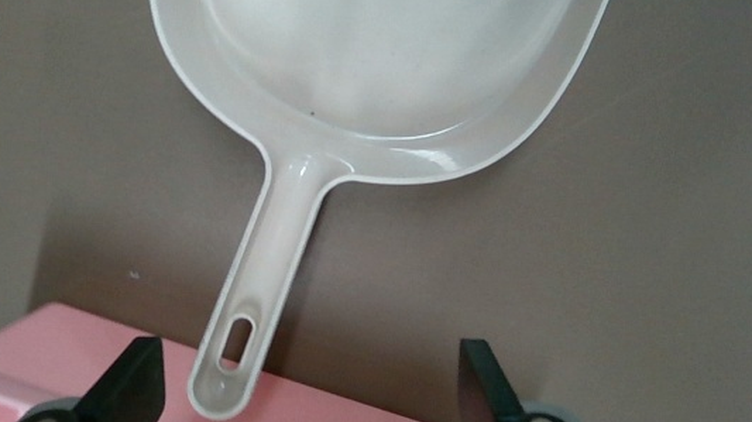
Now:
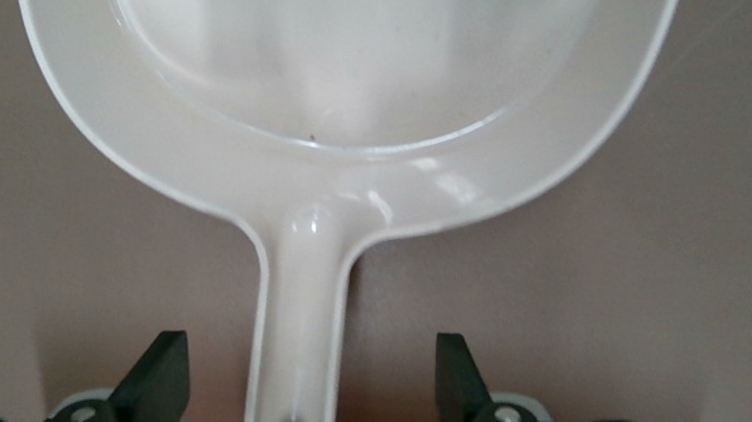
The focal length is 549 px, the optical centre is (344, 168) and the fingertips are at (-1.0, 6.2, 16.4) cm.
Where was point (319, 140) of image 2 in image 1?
[317, 116]
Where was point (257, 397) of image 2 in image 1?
[234, 276]
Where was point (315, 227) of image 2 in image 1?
[304, 170]
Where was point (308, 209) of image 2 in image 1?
[302, 156]
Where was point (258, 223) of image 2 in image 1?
[270, 150]
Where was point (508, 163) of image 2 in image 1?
[447, 157]
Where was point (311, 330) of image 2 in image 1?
[283, 239]
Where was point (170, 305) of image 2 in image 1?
[167, 217]
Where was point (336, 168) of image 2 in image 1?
[325, 137]
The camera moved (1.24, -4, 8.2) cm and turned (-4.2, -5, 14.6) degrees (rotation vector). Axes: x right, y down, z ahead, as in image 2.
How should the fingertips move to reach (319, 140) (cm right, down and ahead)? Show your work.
Same point in image 1: (317, 116)
Lens distortion: small
Corrected for the turn = (317, 116) rotated by (4.2, 5, -14.6) degrees = (347, 78)
Disparity in y = 78 - 140 = -62 px
Pixels from centre = 78 - 168 = -90 px
Depth = (focal length * move down - pixels from centre * move ahead) / disparity = (549 * (-4) - (-90) * 8.2) / (-62) = (-2196 - (-738)) / (-62) = -1458 / (-62) = 23.5 cm
Right of the camera = (x - centre x) * depth / focal length = (319 - 344) * 23.5 / 549 = -1.1 cm
Down from the camera = (y - centre y) * depth / focal length = (140 - 168) * 23.5 / 549 = -1.2 cm
From the fingertips = (right, down, depth) - fingertips = (-1.1, -1.2, 23.5) - (-1.0, 6.2, 16.4) = (-0.1, -7.4, 7.1) cm
Between the fingers? no
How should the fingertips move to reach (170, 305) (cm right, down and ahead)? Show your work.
Same point in image 1: (167, 217)
Lens distortion: small
Corrected for the turn = (167, 217) rotated by (4.2, 5, -14.6) degrees = (231, 212)
Disparity in y = 212 - 305 = -93 px
Pixels from centre = 212 - 168 = 44 px
Depth = (focal length * move down - pixels from centre * move ahead) / disparity = (549 * (-4) - 44 * 8.2) / (-93) = (-2196 - 360.8) / (-93) = -2556.8 / (-93) = 27.5 cm
Right of the camera = (x - centre x) * depth / focal length = (170 - 344) * 27.5 / 549 = -8.7 cm
Down from the camera = (y - centre y) * depth / focal length = (305 - 168) * 27.5 / 549 = 6.9 cm
From the fingertips = (right, down, depth) - fingertips = (-8.7, 6.9, 27.5) - (-1.0, 6.2, 16.4) = (-7.7, 0.7, 11.1) cm
Between the fingers? no
